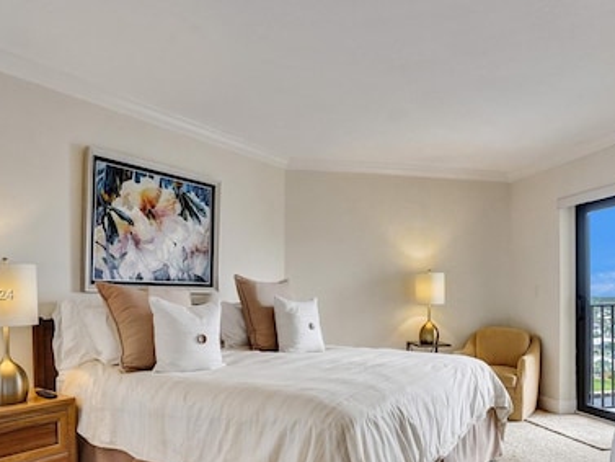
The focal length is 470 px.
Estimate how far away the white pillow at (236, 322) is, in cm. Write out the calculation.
Edges: (231, 302), (236, 349)
Physical size ≈ 35.8 cm
Size in the image = √((236 - 231)² + (349 - 302)²) = 47 px
Depth = focal length · physical size / size in the image = 470 · 35.8 / 47 = 358.0 cm
